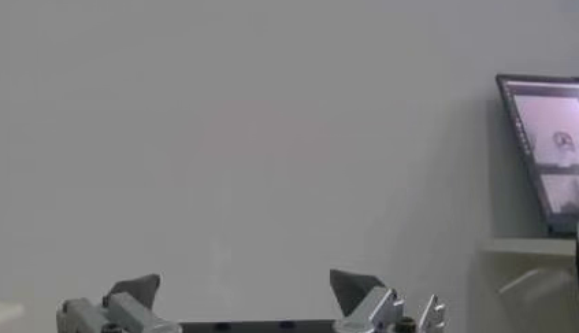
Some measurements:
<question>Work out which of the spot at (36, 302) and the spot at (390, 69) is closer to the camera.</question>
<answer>spot at (36, 302)</answer>
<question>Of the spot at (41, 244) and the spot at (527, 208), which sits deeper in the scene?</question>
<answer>spot at (527, 208)</answer>
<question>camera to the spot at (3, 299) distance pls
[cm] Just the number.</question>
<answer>53.4</answer>
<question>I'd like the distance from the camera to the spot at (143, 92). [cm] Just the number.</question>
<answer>61.4</answer>
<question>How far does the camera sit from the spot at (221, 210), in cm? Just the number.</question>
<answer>61.6</answer>
